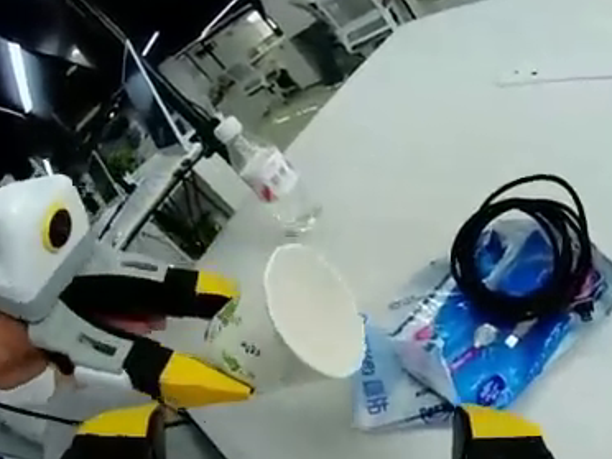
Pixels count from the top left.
I want to know how far the point at (229, 107) is from the camera. (Unit: centimetres) Number only. -> 480.1
In the actual world, the point at (451, 310) is how far from the point at (137, 264) in centimetres? Number only. -> 22.4
I'd like to know the distance between the point at (229, 107) and the point at (519, 249). (Unit: centimetres) Number only. -> 508.9
The point at (171, 379) from the point at (306, 56), distance in centimetres? Number only. -> 416.4
Please determine whether the point at (171, 379) is closer to the camera than the point at (137, 264). (yes/no) -> Yes
